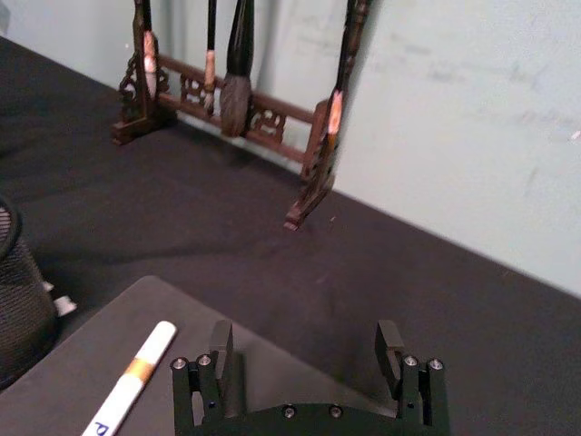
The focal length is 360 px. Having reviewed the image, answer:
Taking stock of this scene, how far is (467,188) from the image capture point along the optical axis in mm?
359

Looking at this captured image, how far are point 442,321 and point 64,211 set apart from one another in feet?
1.194

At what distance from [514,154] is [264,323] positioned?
0.882ft

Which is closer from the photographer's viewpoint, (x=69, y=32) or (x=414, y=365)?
(x=414, y=365)

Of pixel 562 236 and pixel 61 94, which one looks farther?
pixel 61 94

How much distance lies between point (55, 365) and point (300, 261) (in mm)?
205

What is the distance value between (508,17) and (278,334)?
1.012 feet

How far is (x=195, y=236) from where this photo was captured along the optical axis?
13.57 inches

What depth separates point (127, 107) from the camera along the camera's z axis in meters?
0.436

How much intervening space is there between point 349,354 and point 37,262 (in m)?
0.262

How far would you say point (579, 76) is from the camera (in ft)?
0.902

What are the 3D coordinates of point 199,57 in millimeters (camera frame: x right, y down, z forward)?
(-115, -207, 459)

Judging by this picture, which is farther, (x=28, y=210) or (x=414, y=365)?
(x=28, y=210)

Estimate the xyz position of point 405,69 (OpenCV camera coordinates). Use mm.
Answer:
(111, -141, 337)

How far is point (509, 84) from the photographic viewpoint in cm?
30.0

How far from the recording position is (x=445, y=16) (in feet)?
0.986

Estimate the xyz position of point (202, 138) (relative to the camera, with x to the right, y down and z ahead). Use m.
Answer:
(-0.117, -0.109, 0.489)

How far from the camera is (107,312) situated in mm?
269

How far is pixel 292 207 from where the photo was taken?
37.3 centimetres

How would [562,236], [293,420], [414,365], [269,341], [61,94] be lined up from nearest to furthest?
1. [293,420]
2. [414,365]
3. [269,341]
4. [562,236]
5. [61,94]

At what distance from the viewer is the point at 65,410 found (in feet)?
0.704

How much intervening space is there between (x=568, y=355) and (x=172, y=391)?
31.9 centimetres

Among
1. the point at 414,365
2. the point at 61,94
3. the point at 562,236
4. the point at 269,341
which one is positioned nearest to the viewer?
the point at 414,365
